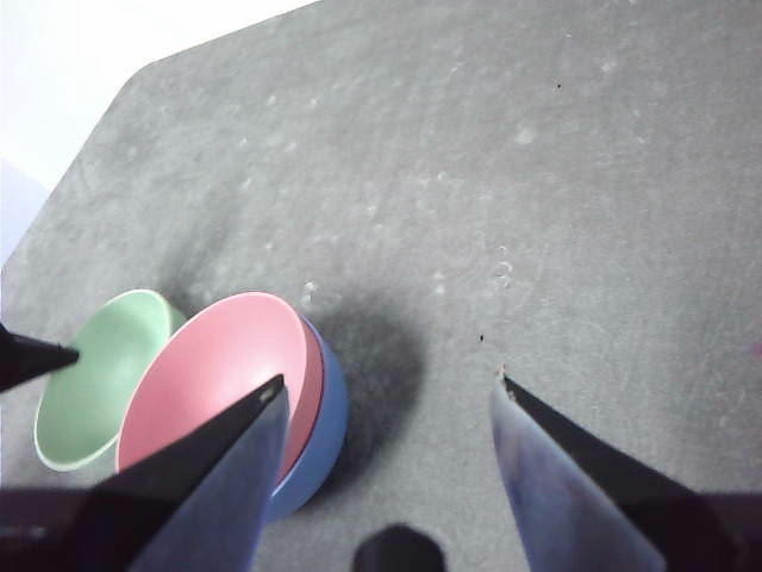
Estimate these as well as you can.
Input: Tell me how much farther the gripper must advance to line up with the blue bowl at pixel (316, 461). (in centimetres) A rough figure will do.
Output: 15
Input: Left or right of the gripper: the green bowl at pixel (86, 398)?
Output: left
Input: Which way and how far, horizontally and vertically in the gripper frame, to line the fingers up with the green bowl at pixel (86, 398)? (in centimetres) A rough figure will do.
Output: 26 to the left and 19 down
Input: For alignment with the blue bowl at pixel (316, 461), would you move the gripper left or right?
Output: left
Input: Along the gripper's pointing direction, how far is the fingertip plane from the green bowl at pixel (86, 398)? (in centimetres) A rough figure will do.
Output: 30
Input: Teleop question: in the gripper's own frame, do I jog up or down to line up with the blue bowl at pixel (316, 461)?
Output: down
